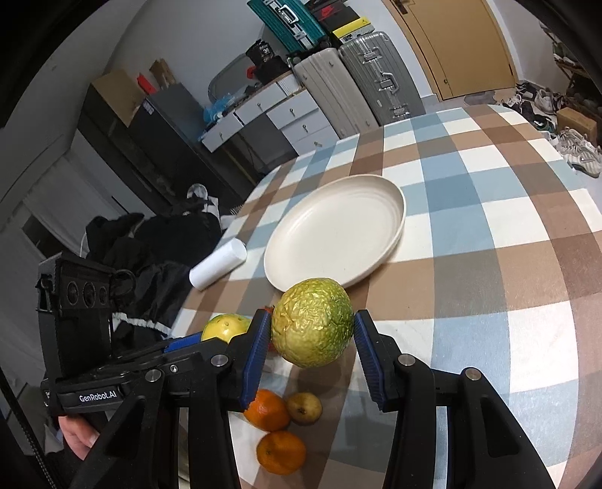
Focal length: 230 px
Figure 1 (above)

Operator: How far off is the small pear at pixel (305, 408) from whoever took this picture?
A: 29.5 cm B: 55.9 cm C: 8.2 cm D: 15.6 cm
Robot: D: 15.6 cm
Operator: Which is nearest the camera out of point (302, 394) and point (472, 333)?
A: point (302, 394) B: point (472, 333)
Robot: B: point (472, 333)
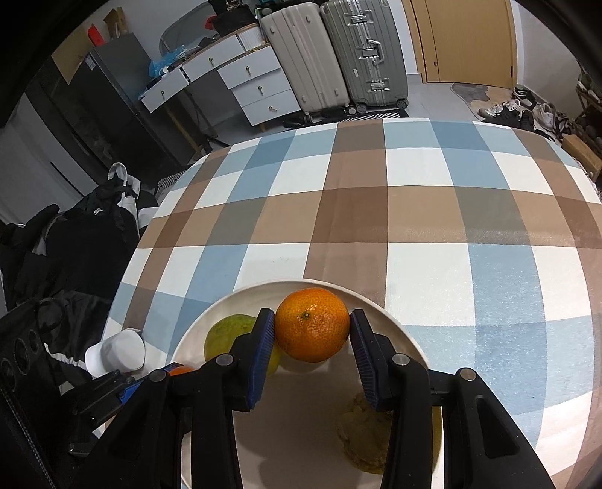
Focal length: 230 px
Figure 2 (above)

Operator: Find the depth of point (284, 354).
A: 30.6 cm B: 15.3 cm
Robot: B: 15.3 cm
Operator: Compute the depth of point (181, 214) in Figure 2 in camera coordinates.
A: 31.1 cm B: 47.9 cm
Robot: A: 31.1 cm
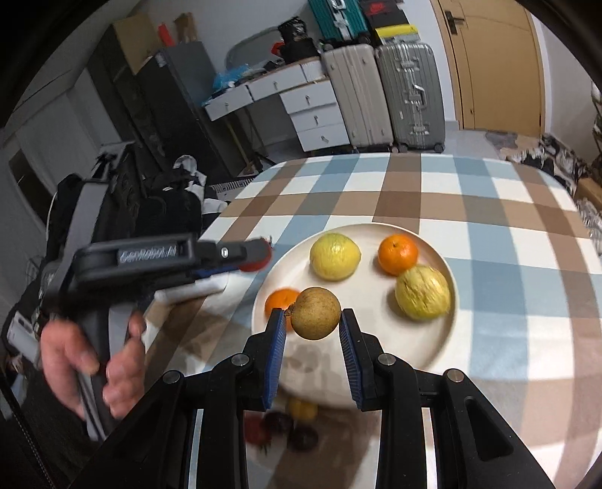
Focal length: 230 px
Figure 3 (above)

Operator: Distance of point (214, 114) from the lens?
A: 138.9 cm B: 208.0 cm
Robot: A: 138.9 cm
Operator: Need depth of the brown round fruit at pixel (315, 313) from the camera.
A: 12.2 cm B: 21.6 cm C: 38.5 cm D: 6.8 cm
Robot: A: 12.2 cm
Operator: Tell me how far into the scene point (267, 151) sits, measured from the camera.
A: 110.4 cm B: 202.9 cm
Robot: B: 202.9 cm
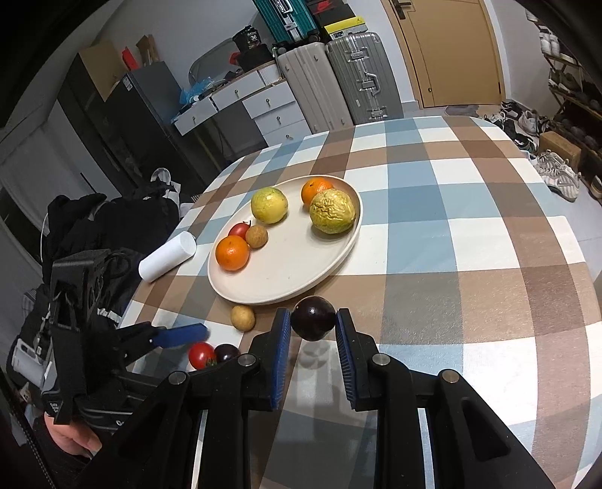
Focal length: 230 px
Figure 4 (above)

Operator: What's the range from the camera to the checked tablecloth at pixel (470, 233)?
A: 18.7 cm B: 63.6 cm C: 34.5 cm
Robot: A: 18.7 cm
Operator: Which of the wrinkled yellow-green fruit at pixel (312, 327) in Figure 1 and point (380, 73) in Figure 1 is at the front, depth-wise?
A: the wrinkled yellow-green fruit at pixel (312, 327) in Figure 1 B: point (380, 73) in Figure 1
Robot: A: the wrinkled yellow-green fruit at pixel (312, 327) in Figure 1
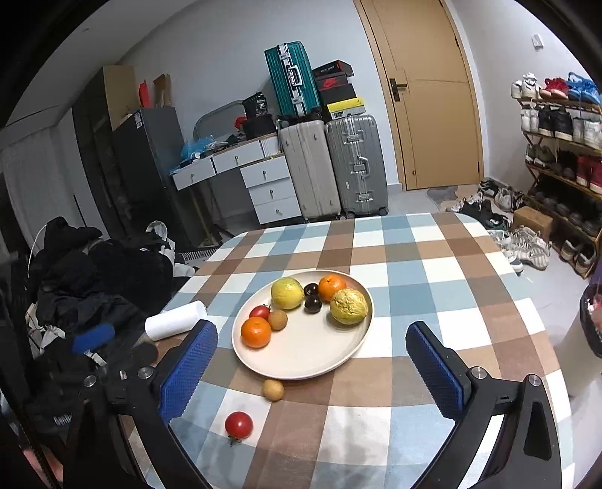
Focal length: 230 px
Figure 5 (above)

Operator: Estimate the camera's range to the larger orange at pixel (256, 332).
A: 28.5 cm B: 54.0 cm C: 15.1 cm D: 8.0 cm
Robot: A: 28.5 cm
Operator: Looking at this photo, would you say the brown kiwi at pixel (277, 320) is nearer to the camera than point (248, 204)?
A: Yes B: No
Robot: A: Yes
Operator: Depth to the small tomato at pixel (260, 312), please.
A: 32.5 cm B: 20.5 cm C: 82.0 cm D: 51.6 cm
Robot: A: 32.5 cm
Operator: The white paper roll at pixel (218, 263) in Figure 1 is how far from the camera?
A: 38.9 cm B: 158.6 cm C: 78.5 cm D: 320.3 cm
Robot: A: 38.9 cm
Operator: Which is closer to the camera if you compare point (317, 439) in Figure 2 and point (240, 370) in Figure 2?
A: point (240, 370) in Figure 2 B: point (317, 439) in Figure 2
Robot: A: point (240, 370) in Figure 2
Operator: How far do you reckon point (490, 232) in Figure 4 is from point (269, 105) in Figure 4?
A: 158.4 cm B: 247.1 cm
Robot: A: 158.4 cm
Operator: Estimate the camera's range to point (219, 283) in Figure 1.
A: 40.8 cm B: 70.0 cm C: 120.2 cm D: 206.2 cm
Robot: A: 40.8 cm
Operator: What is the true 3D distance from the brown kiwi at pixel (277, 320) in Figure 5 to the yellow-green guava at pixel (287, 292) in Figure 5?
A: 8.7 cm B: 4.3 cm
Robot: B: 4.3 cm
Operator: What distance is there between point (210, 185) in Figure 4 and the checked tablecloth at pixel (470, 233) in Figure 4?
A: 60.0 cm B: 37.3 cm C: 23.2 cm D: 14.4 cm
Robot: A: 60.0 cm
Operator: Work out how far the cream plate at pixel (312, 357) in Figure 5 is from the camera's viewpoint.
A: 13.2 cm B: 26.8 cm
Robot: B: 26.8 cm
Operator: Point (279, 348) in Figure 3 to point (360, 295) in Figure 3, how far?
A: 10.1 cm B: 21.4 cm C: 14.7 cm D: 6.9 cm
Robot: C: 14.7 cm
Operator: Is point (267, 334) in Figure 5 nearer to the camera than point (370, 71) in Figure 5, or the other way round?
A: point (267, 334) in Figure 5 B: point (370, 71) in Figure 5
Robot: A: point (267, 334) in Figure 5
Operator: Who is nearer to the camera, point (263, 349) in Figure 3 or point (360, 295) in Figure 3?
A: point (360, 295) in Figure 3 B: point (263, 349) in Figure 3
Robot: B: point (263, 349) in Figure 3
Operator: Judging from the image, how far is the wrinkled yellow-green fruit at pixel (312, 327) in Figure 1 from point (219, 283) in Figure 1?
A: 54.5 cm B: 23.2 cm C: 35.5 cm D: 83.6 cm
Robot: C: 35.5 cm
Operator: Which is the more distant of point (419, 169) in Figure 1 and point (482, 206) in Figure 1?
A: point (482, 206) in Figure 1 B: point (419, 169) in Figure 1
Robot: B: point (419, 169) in Figure 1
